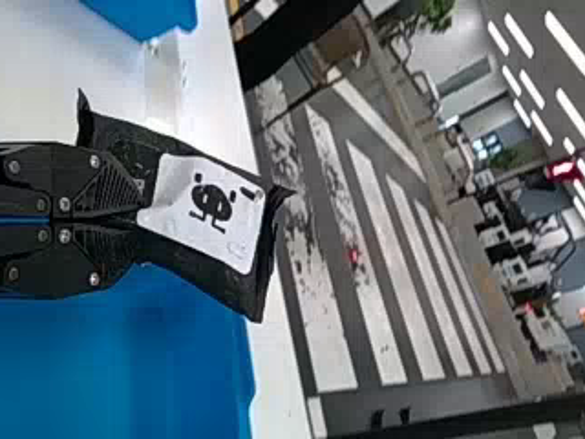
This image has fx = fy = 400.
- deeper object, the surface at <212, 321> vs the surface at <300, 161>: The surface at <300, 161>.
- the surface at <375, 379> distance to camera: 229 cm.
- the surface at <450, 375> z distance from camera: 338 cm.
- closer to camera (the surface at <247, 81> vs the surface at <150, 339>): The surface at <150, 339>.
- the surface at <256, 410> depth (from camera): 40 cm.
